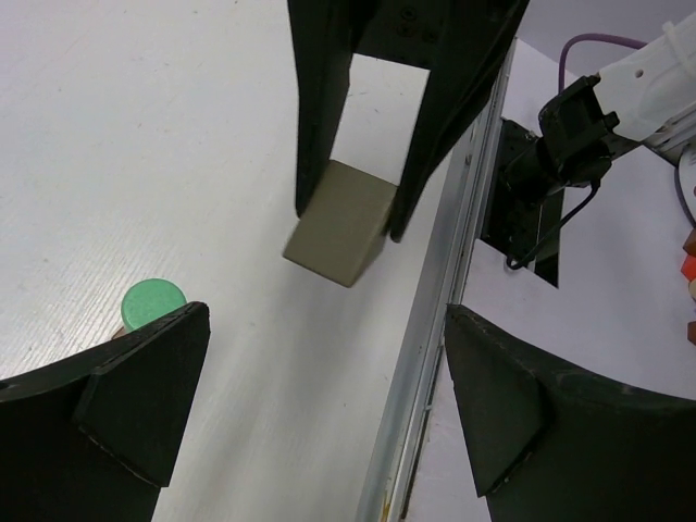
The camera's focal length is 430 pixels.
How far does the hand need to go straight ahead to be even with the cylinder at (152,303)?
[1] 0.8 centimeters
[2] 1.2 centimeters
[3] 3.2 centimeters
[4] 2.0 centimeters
3

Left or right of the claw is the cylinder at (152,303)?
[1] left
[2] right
1

